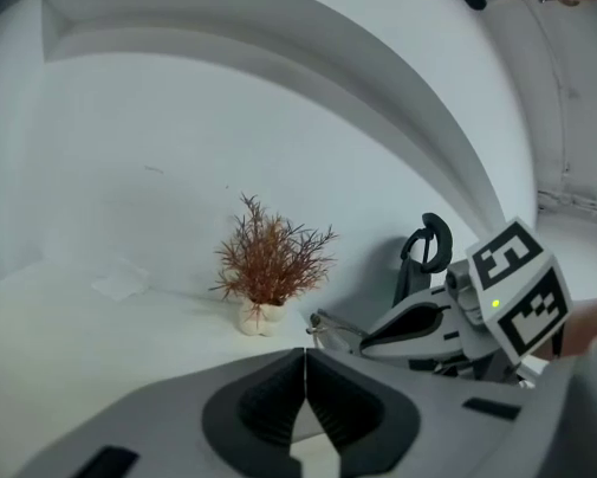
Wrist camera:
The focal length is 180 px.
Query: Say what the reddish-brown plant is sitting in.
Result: The reddish-brown plant is in a small white pot.
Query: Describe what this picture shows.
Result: A wide-angle view from a gripper shows a bushy plant on a white surface against a white wall, with another gripper device bearing black-and-white square markers on the right.
Query: please estimate depth for the point at (341, 382)
Give it in centimeters. Just the number.
Result: 6.5
Query: Which one is closer to the lens, the small white pot located at (260, 315) or the point at (419, 257), in this image?
Result: small white pot located at (260, 315)
Query: Now find how far the point at (156, 219) is from the small white pot located at (260, 315). Give it in centimeters. Just the number.
Result: 31.5
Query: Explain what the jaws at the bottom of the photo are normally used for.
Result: They are normally used for gripping and picking up objects.
